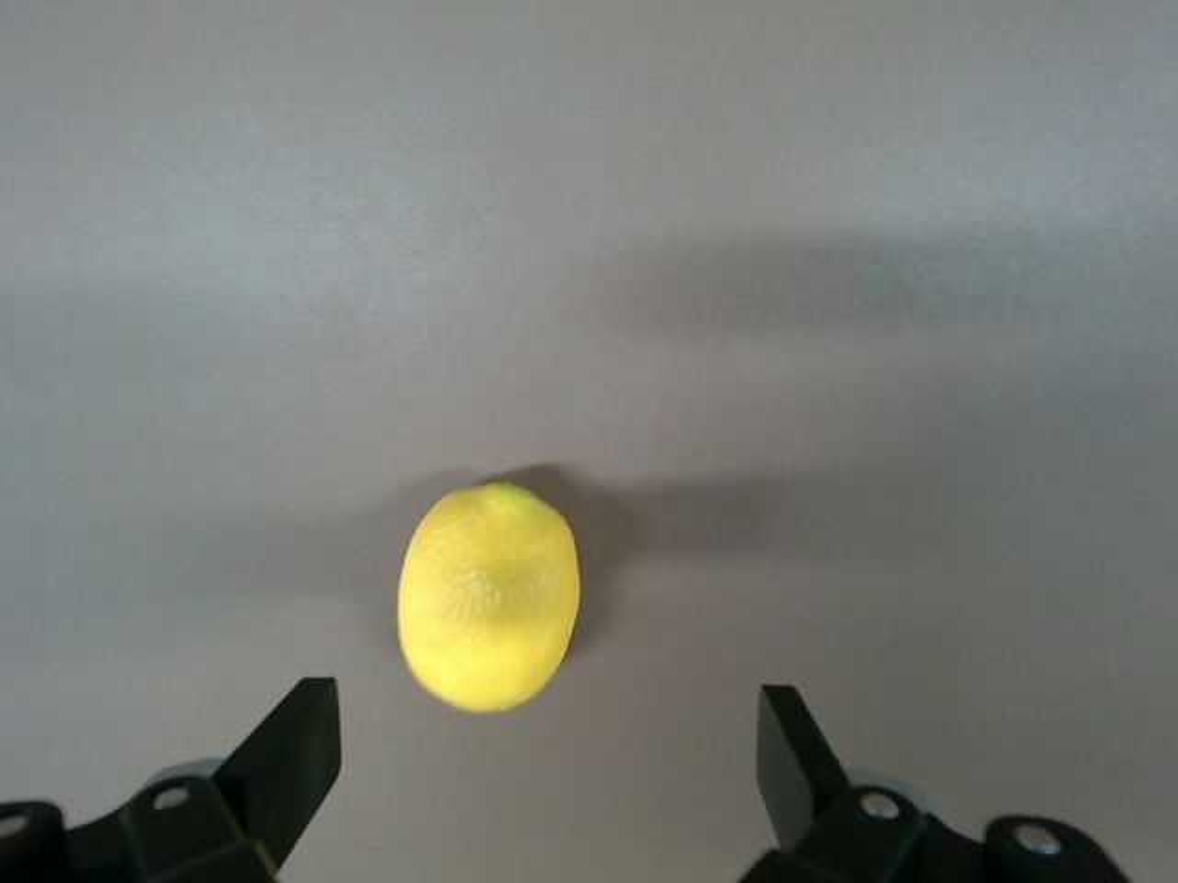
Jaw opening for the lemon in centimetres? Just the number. 6.1
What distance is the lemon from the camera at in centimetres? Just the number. 22.6
